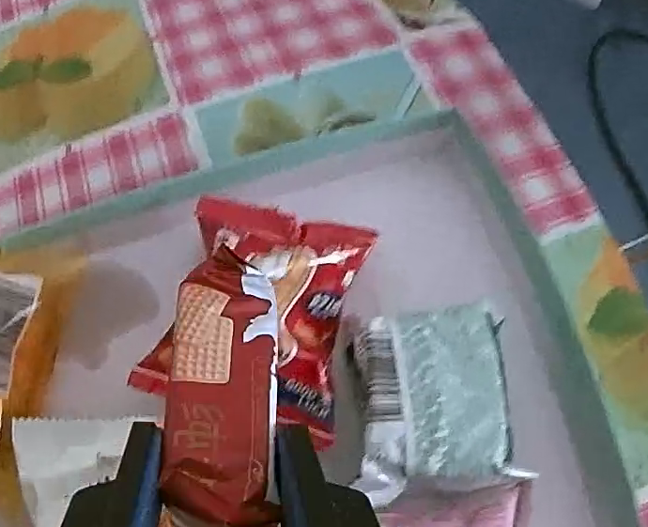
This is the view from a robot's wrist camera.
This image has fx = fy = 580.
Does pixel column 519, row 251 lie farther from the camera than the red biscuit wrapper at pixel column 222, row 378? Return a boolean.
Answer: true
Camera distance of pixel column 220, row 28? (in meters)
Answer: 0.299 m
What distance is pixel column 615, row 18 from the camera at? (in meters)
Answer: 0.307 m
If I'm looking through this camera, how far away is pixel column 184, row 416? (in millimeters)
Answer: 111 mm
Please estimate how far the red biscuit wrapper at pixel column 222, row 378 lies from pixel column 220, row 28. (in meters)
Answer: 0.240 m
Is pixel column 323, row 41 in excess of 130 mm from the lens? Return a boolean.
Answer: true
